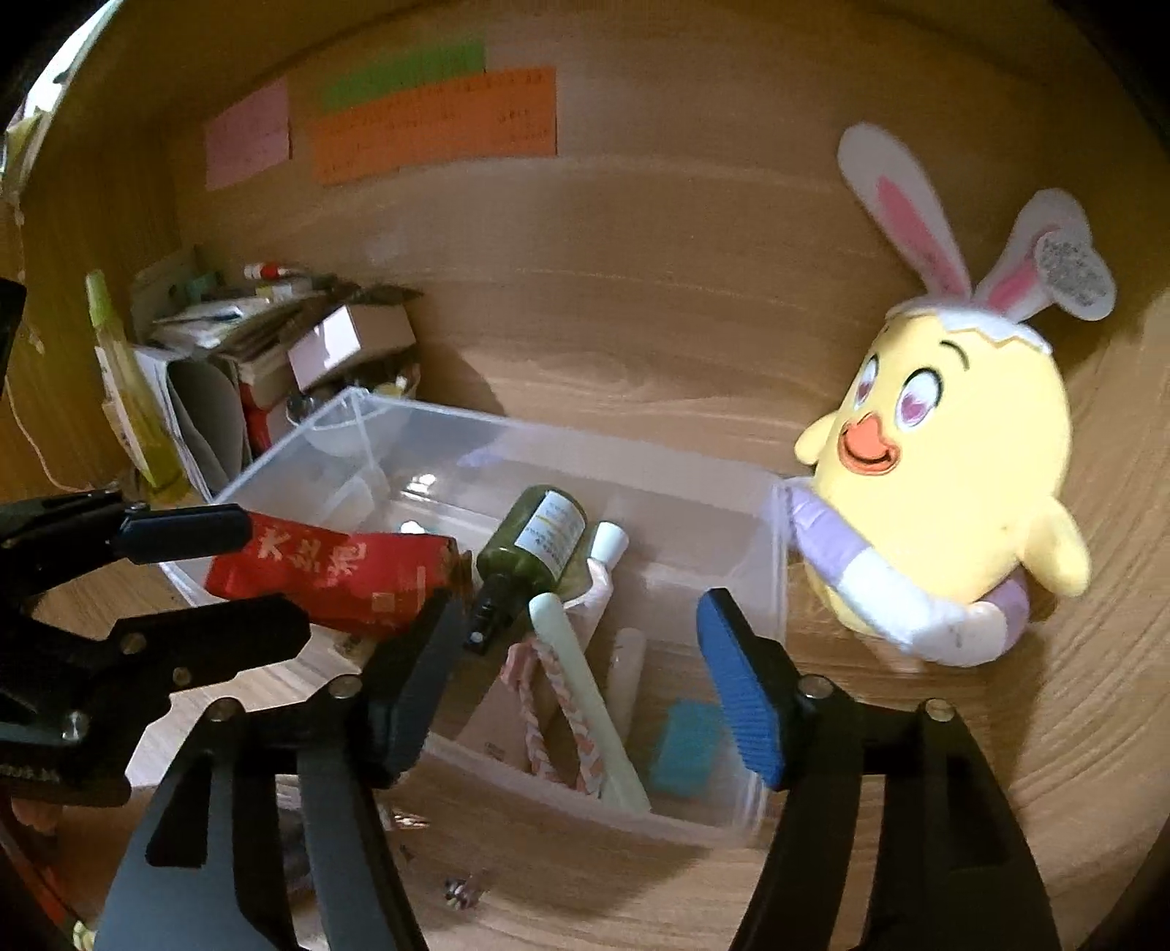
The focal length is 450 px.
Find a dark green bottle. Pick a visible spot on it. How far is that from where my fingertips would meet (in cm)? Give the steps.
Where the fingertips would meet: pixel (580, 611), depth: about 12.9 cm
Dark green bottle: pixel (521, 562), depth: about 20.4 cm
Forward = object depth - fingertip depth = 20.4 - 12.9 = 7.5 cm
Right of the fingertips: about -2.6 cm
Down from the fingertips: about -0.2 cm
Straight-line distance = sqrt(forward^2 + right^2 + down^2) = sqrt(7.5^2 + (-2.6)^2 + (-0.2)^2) = 7.9 cm
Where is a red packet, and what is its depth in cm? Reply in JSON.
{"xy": [367, 586], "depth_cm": 18.9}
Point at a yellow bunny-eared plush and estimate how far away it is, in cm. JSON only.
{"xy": [940, 457], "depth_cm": 13.8}
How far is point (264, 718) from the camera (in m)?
0.07
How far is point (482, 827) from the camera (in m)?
0.14
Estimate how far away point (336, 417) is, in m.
0.25
